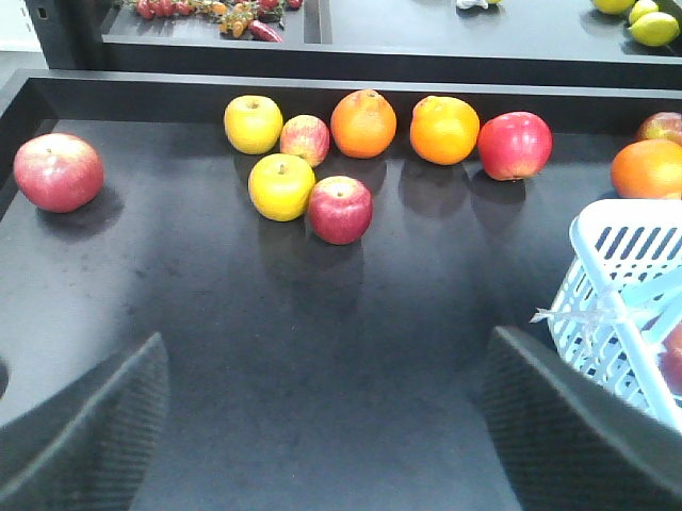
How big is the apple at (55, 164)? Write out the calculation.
Physical size ≈ 9.0 cm
Opposite edges: (41, 135), (77, 208)
Size in pixels = √((77 − 41)² + (208 − 135)²) = 81 px
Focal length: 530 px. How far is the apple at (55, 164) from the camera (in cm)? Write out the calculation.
Depth = focal length × physical size / size in pixels = 530 × 9.0 / 81 = 58.9 cm
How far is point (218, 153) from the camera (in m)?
0.742
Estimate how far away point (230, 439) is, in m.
0.466
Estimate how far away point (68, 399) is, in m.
0.090
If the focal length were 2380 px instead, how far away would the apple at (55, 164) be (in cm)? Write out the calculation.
Depth = focal length × physical size / size in pixels = 2380 × 9.0 / 81 = 264.4 cm
